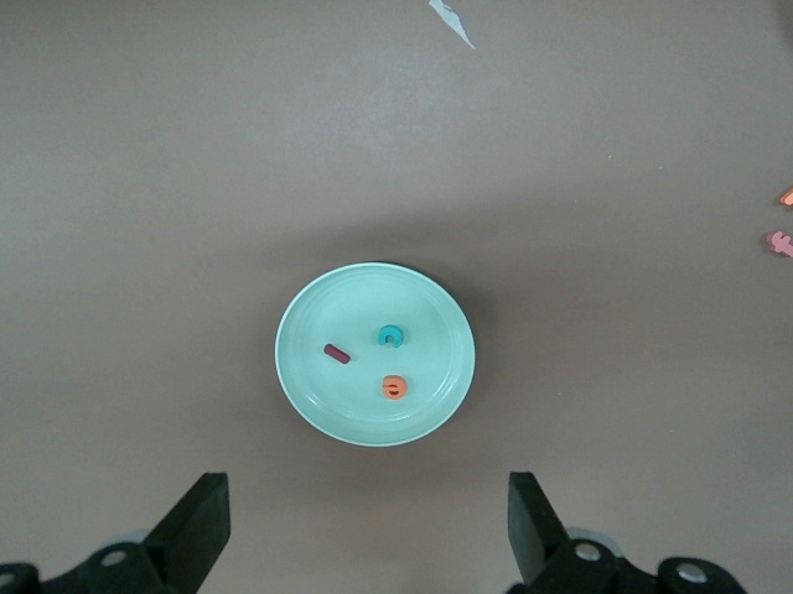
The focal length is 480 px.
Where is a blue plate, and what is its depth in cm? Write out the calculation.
Location: (342, 309)
Opposite edges: (280, 323), (468, 385)
Span in pixels = √((468 - 280)² + (385 - 323)²) = 198 px
Real span ≈ 19.8 cm
Distance from the camera = focal length · real span / span in pixels = 480 · 19.8 / 198 = 48.0 cm
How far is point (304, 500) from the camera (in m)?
0.56
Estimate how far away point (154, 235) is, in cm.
46.9
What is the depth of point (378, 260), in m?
0.47
